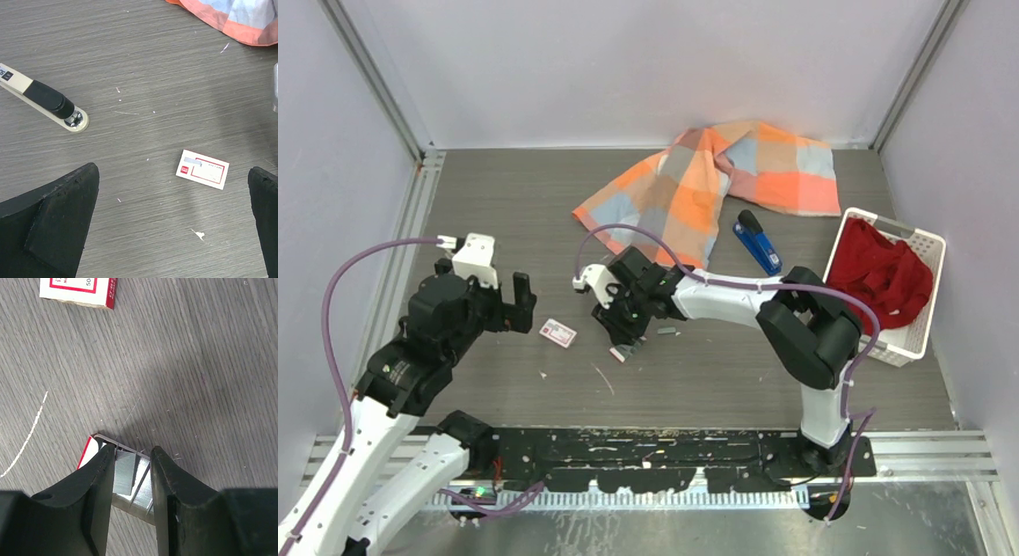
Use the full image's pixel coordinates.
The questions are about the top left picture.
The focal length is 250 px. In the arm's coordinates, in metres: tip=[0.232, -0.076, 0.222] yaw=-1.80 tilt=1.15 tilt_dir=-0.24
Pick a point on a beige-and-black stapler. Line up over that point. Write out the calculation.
Beige-and-black stapler: pixel (40, 106)
Where the gripper would land: (170, 194)
Offset right in the picture ≈ -0.163 m
Offset up in the picture ≈ 0.103 m
Picture right, in the arm's axes = (cos(yaw), sin(yaw)) = (cos(-1.80), sin(-1.80)) = (-0.227, -0.974)
Picture up, in the arm's axes = (-sin(yaw), cos(yaw)) = (0.974, -0.227)
Move = offset right × picture right + offset up × picture up = -0.163 × (-0.227, -0.974) + 0.103 × (0.974, -0.227) = (0.137, 0.135) m
Target = tip + move = (0.232, -0.076) + (0.137, 0.135) = (0.369, 0.059) m
Length of the move = √(0.137² + 0.135²) = 0.192 m
Lined up before the move (within 0.02 m)? 0.192 ≥ 0.02, so no
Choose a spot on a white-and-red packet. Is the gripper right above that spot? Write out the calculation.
White-and-red packet: pixel (202, 169)
Where the gripper would land: (170, 194)
Offset right in the picture ≈ 0.045 m
Offset up in the picture ≈ 0.033 m
Picture right, in the arm's axes = (cos(yaw), sin(yaw)) = (cos(-1.80), sin(-1.80)) = (-0.227, -0.974)
Picture up, in the arm's axes = (-sin(yaw), cos(yaw)) = (0.974, -0.227)
Move = offset right × picture right + offset up × picture up = 0.045 × (-0.227, -0.974) + 0.033 × (0.974, -0.227) = (0.022, -0.051) m
Target = tip + move = (0.232, -0.076) + (0.022, -0.051) = (0.254, -0.127) m
Length of the move = √(0.022² + (-0.051)²) = 0.056 m
Lined up (within 0.02 m)? 0.056 ≥ 0.02, so no
